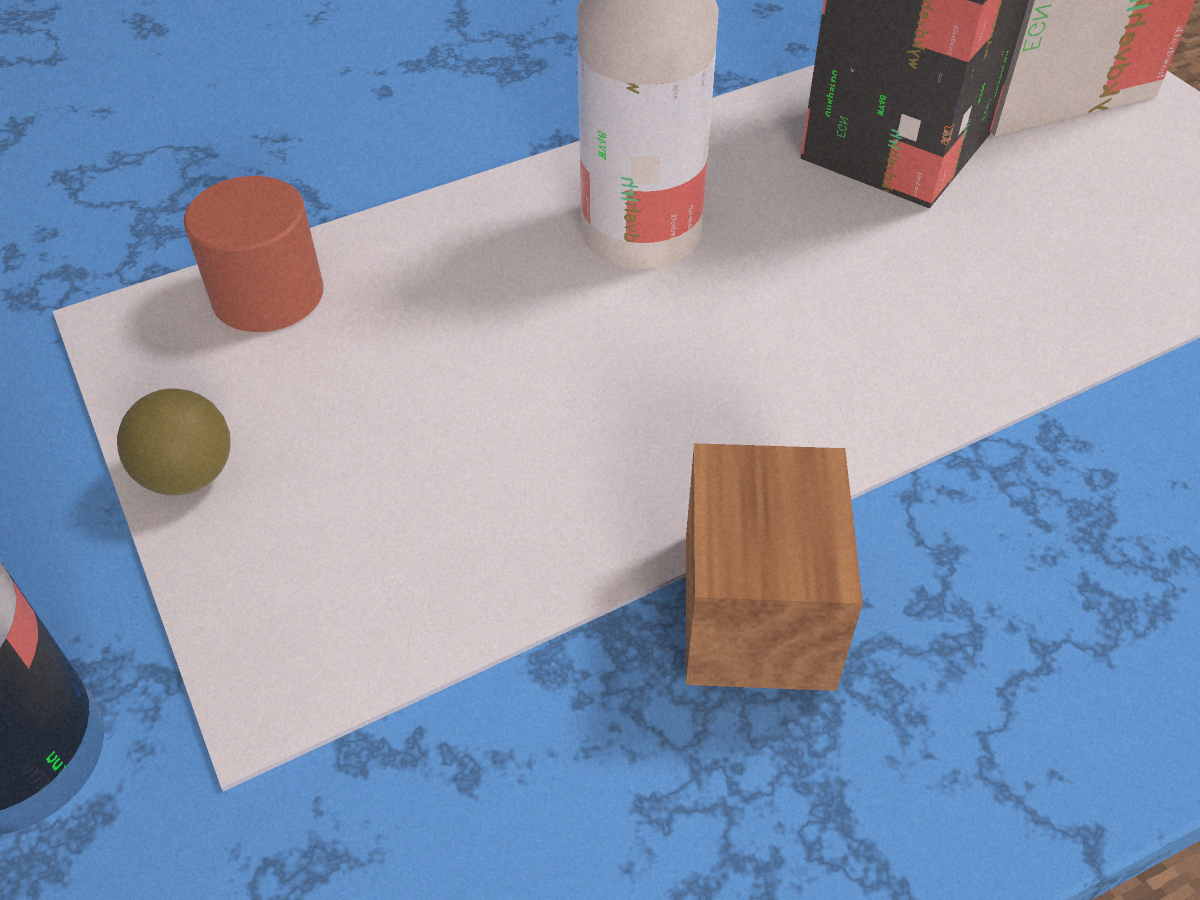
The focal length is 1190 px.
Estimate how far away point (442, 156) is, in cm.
59.2
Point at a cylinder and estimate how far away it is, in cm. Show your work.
Position in the image: (255, 253)
Opposite edges: (232, 179), (281, 328)
Apparent size = √((281 − 232)² + (328 − 179)²) = 157 px
True size ≈ 6.5 cm
Depth = focal length × true size ÷ apparent size = 1190 × 6.5 ÷ 157 = 49.3 cm
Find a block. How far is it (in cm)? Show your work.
Position in the image: (770, 567)
Opposite edges: (770, 687), (778, 446)
Apparent size = √((778 − 770)² + (687 − 446)²) = 241 px
True size ≈ 8.0 cm
Depth = focal length × true size ÷ apparent size = 1190 × 8.0 ÷ 241 = 39.5 cm
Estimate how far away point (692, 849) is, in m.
0.364
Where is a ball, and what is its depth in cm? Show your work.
Position in the image: (173, 441)
Opposite edges: (117, 441), (229, 441)
Apparent size = 229 − 117 = 112 px
True size ≈ 3.8 cm
Depth = focal length × true size ÷ apparent size = 1190 × 3.8 ÷ 112 = 40.4 cm
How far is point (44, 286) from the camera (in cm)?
53.1
